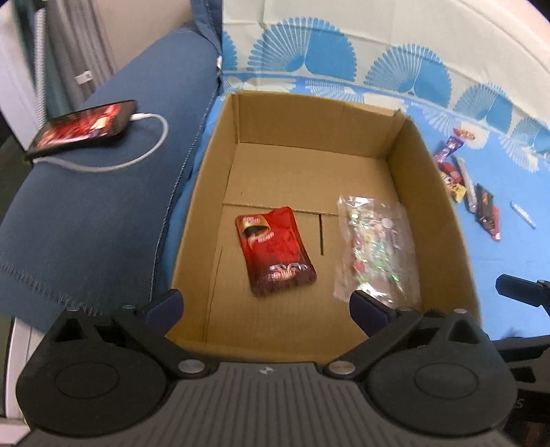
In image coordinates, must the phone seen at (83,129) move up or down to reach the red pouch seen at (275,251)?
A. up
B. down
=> B
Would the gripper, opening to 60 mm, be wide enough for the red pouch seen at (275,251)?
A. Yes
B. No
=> B
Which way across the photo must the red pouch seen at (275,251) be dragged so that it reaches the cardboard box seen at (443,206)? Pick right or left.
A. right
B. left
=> A
